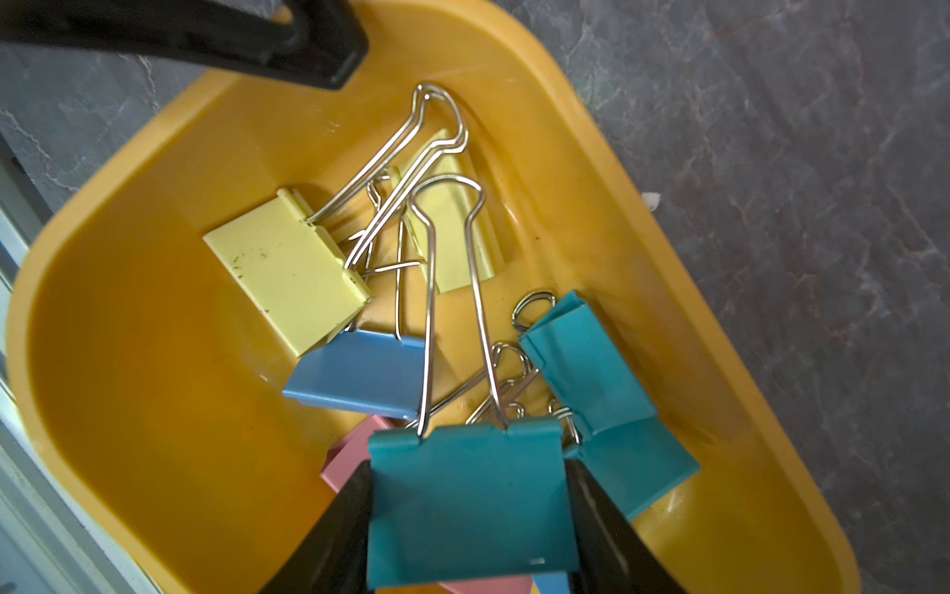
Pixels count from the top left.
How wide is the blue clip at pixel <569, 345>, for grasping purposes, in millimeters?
30 mm

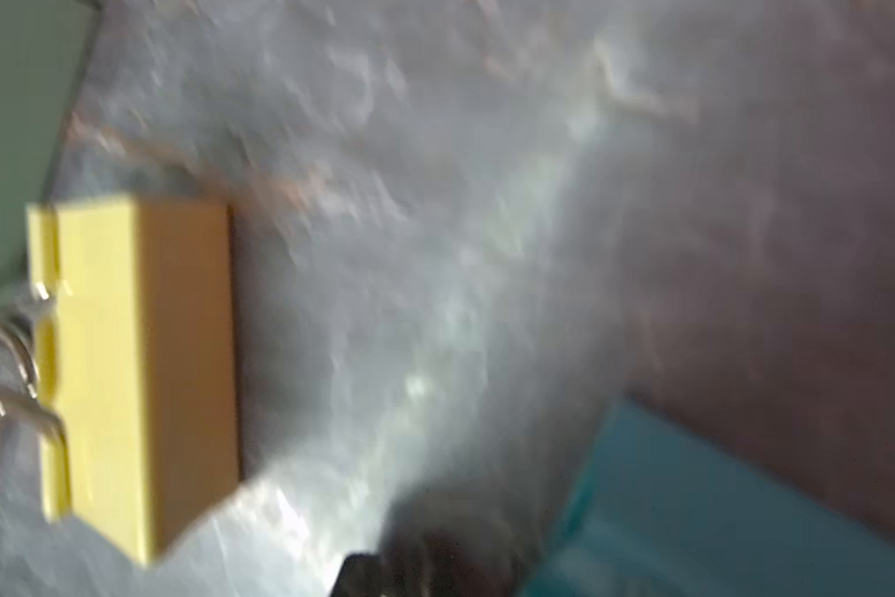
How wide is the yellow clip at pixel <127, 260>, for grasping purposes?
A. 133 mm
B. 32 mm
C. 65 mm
B

